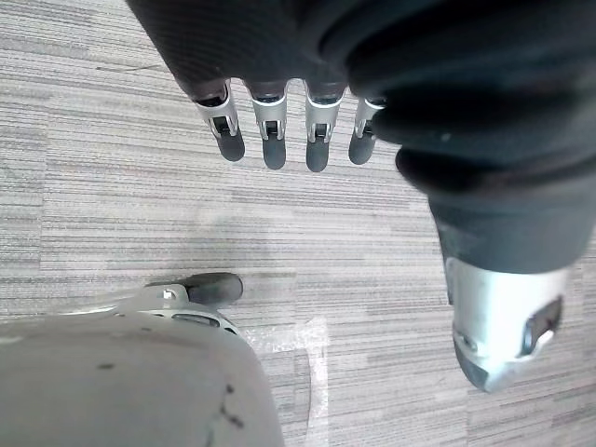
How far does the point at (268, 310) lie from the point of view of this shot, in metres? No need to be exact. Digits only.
0.58

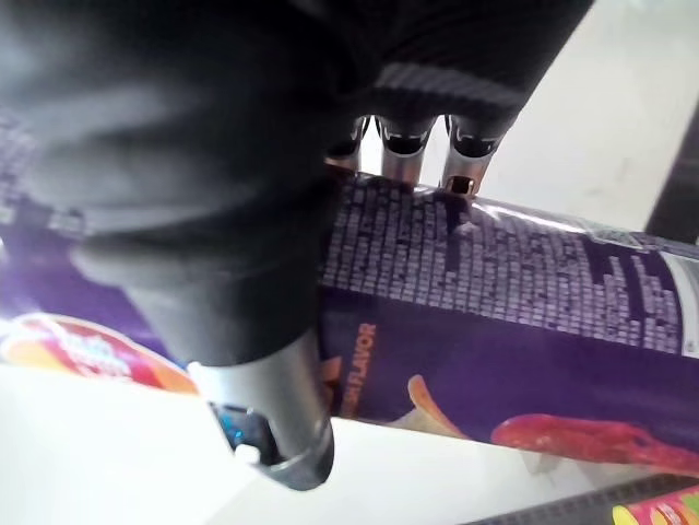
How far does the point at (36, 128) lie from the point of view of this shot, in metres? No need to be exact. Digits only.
0.05

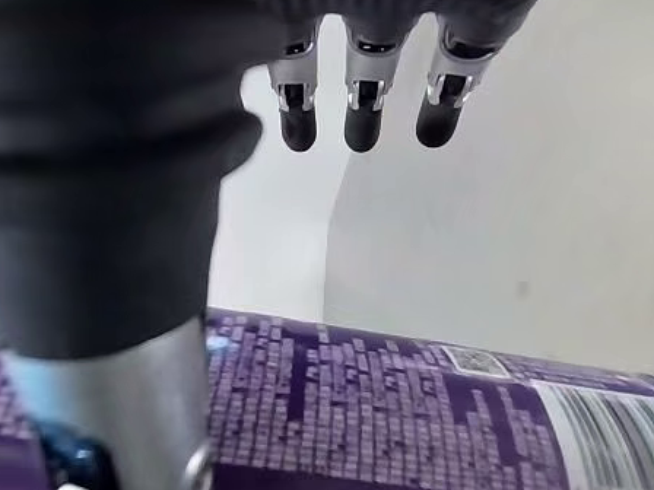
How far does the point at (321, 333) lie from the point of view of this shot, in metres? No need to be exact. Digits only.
0.12

